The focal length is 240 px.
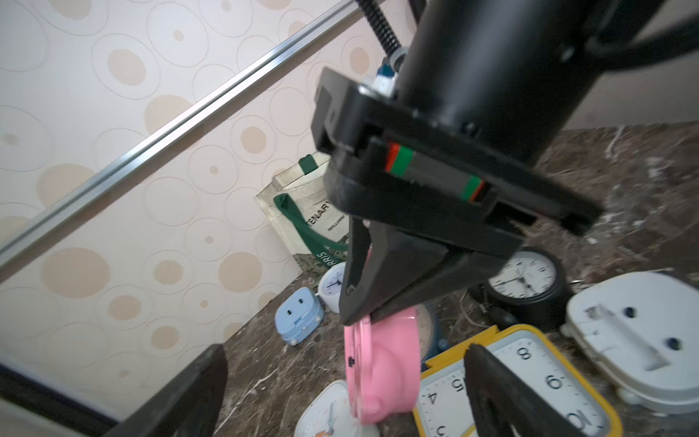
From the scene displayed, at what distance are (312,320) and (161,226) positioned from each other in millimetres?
400

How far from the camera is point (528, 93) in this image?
0.06 m

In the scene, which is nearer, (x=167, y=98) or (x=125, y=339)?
(x=167, y=98)

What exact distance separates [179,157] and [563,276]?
68.1 cm

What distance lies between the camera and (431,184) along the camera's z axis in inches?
2.46

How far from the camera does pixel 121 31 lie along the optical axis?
457 millimetres

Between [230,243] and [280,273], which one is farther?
[280,273]

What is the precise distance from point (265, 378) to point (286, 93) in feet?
1.90

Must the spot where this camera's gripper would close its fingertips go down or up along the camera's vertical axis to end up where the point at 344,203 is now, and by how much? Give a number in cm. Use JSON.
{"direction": "up", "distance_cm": 5.4}

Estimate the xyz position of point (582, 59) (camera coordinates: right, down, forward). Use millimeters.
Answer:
(58, -37, 60)

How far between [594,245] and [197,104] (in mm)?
693

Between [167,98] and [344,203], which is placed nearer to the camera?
[344,203]

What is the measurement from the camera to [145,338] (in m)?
0.58

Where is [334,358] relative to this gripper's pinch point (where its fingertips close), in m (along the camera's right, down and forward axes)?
(-0.020, 0.162, 0.300)

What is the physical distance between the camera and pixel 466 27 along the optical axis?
0.06 meters

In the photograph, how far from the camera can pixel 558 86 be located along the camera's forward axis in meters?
0.06

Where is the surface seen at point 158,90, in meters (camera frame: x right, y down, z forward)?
(-0.382, -0.244, 0.497)

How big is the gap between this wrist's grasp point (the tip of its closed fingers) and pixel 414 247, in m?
0.05

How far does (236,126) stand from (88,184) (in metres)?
0.29

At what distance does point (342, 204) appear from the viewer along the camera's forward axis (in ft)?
0.20

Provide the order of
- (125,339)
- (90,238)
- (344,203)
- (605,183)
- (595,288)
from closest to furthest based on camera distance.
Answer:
(344,203), (595,288), (605,183), (90,238), (125,339)

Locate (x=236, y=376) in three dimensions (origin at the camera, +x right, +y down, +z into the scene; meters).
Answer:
(-0.225, 0.302, 0.497)

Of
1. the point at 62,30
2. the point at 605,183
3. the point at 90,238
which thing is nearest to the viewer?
the point at 605,183

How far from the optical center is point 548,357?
22.7 cm

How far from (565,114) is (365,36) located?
70.4cm

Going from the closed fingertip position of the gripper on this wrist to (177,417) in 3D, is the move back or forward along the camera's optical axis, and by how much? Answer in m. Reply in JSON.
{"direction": "back", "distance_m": 0.029}

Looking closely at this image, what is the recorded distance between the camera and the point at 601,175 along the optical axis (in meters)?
0.37
